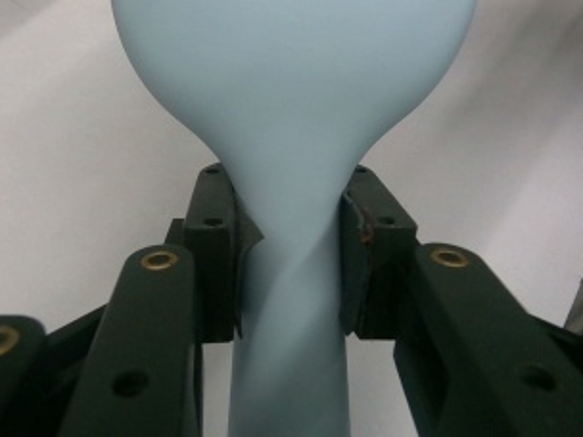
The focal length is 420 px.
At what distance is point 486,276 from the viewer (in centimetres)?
7.6

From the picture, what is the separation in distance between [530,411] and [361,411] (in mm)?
102

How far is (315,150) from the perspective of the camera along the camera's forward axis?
3.14 inches

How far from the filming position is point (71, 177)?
6.35 inches

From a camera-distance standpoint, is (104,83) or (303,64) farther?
(104,83)

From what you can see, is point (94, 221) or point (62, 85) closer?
point (94, 221)

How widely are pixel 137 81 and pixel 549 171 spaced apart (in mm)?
186

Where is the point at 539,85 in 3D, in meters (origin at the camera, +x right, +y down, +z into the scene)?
(0.119, -0.064, 0.209)

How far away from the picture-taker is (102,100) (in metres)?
0.177

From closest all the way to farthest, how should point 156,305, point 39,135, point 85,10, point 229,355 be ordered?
1. point 156,305
2. point 229,355
3. point 39,135
4. point 85,10

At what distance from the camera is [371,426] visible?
13.9 centimetres

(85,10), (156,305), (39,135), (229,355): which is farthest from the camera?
(85,10)

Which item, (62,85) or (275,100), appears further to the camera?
(62,85)

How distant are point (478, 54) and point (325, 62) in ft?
0.573

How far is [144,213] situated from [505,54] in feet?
0.622

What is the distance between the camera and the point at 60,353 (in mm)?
61

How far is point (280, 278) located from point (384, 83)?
4.4cm

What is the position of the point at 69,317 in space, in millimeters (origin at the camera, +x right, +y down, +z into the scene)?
(-78, 35, 140)

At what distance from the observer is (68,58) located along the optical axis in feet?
0.603

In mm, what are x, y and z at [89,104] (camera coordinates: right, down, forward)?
(-88, -50, 175)

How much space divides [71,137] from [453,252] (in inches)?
6.13

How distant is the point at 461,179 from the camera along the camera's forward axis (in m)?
0.182

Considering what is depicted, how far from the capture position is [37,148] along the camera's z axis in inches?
6.47
